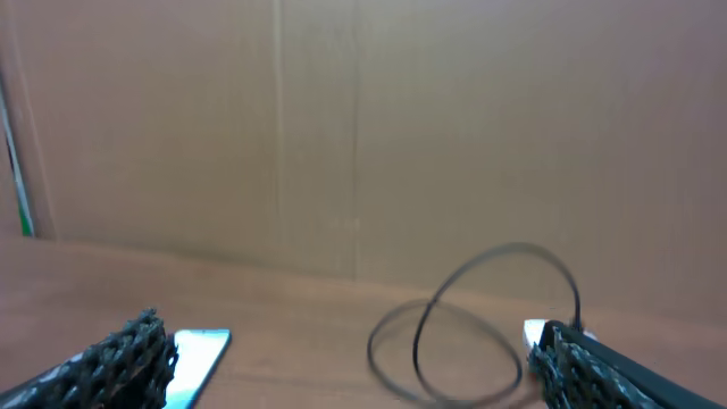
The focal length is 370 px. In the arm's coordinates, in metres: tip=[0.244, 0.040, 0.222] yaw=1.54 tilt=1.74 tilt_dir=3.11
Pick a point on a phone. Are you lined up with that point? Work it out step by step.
Phone: at (202, 344)
Going straight down, the gripper lands: below the image
Error right in the image ≈ -0.199 m
Error up in the image ≈ 0.316 m
Image right, in the arm's axes = (cos(yaw), sin(yaw)) = (cos(1.54), sin(1.54)) = (0.031, 1.000)
Image up, in the arm's axes = (-sin(yaw), cos(yaw)) = (-1.000, 0.031)
Move = error right * image right + error up * image up = -0.199 * (0.031, 1.000) + 0.316 * (-1.000, 0.031) = (-0.322, -0.189) m
Goal = tip + move = (0.244, 0.040) + (-0.322, -0.189) = (-0.078, -0.149) m
Length of the move = sqrt((-0.322)^2 + (-0.189)^2) = 0.373 m
Lined up (within 0.02 m)? 0.373 >= 0.02, so no
